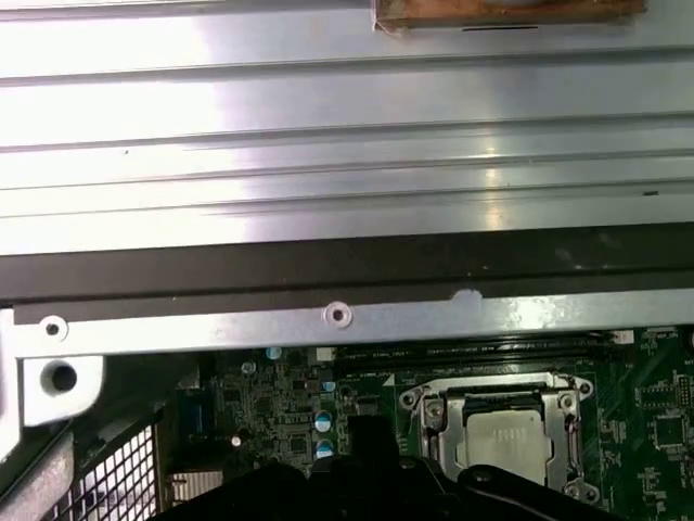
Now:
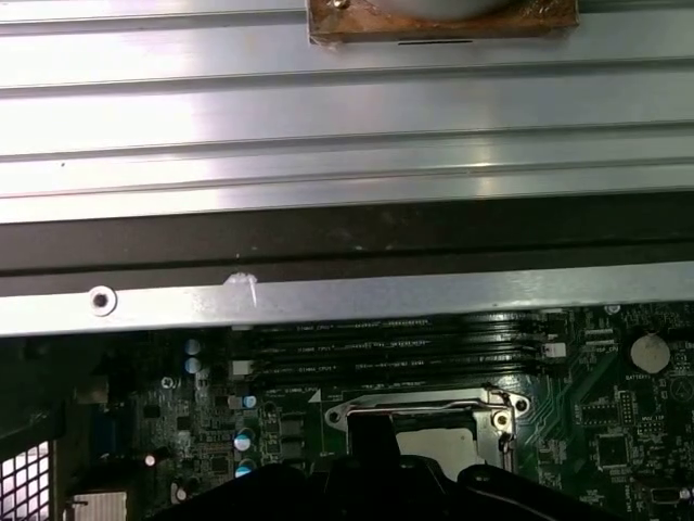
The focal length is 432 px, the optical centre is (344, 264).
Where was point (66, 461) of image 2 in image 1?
[164, 443]
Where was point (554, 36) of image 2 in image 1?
[621, 22]
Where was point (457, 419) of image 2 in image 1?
[525, 401]
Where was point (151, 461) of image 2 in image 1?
[237, 442]
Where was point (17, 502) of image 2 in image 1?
[134, 481]
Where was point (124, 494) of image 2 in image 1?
[220, 474]
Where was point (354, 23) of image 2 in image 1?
[420, 8]
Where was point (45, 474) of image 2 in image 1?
[150, 456]
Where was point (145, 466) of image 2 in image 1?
[231, 446]
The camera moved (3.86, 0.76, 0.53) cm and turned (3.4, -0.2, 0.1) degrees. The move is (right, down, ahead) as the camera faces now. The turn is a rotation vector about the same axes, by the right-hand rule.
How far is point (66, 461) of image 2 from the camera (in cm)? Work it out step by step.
In image 1: (164, 443)
Lens distortion: small
Without the rotation = (164, 443) rotated by (-3.4, 0.2, -0.1) degrees = (161, 474)
Shift in x = 161 - 66 = 95 px
Pixels from centre = 161 - 344 = -183 px
Depth = (focal length · move right - pixels from centre · move ahead) / shift = (432 · 3.86 - (-183) · 0.53) / 95 = (1667.52 - (-96.99)) / 95 = 1764.51 / 95 = 18.6 cm
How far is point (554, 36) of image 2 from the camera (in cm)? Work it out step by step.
In image 1: (621, 22)
Lens distortion: small
Without the rotation = (621, 22) rotated by (-3.4, 0.2, -0.1) degrees = (614, 54)
Shift in x = 614 - 554 = 60 px
Pixels from centre = 614 - 344 = 270 px
Depth = (focal length · move right - pixels from centre · move ahead) / shift = (432 · 3.86 - 270 · 0.53) / 60 = (1667.52 - 143.1) / 60 = 1524.42 / 60 = 25.4 cm
